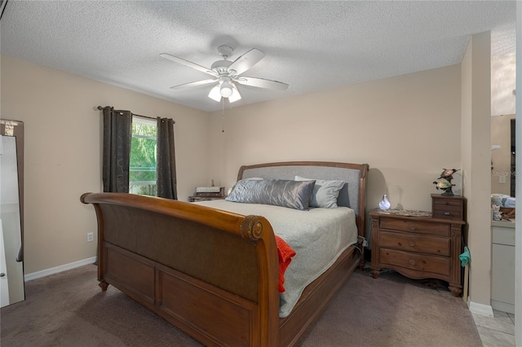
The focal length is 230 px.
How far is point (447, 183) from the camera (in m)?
2.485
